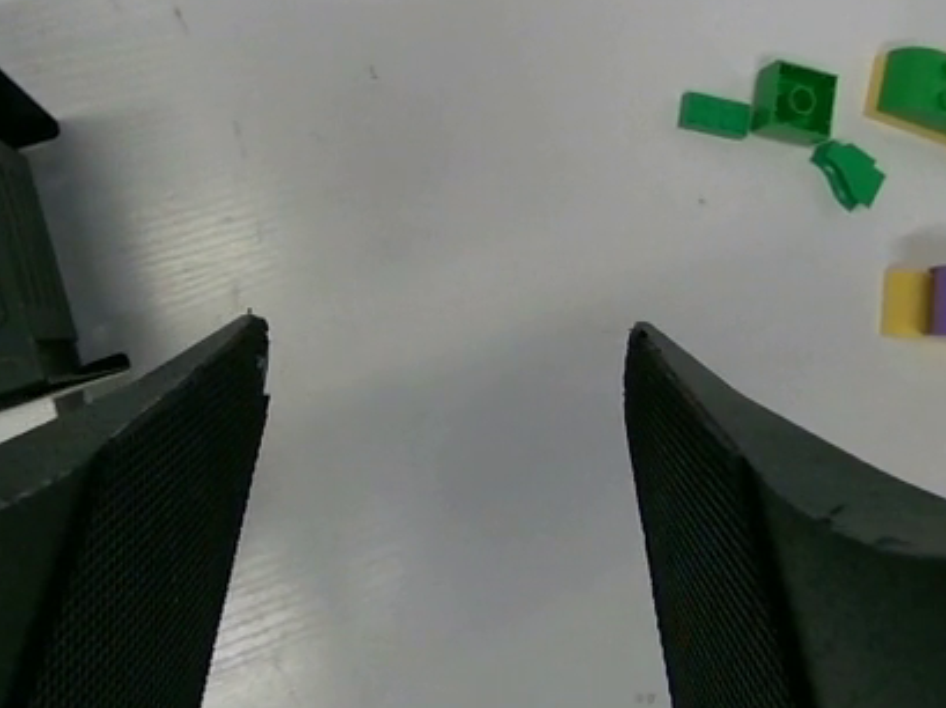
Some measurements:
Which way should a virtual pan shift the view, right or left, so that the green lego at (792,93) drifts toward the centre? right
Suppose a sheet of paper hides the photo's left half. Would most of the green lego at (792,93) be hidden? no
